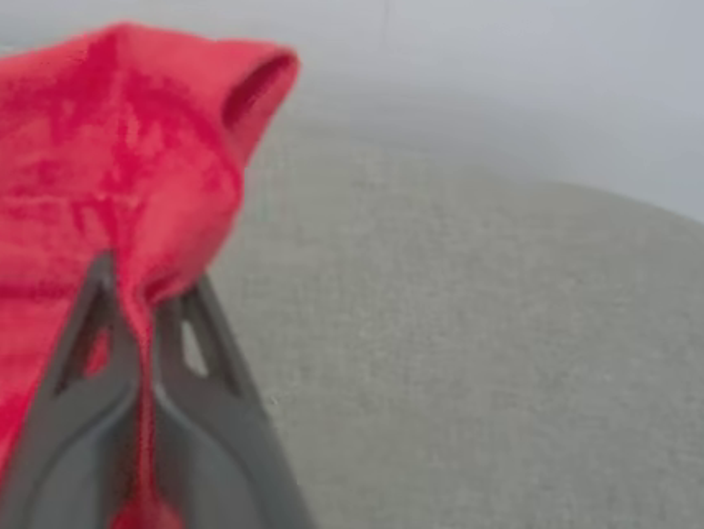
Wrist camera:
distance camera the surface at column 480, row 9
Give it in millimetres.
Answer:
About 496 mm.
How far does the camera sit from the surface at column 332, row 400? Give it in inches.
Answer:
About 11.4 in.
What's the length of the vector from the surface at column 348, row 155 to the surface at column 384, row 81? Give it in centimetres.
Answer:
About 20.1 cm.
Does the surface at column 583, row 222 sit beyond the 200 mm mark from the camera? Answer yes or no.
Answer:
Yes.
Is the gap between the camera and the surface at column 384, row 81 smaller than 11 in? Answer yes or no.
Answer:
No.
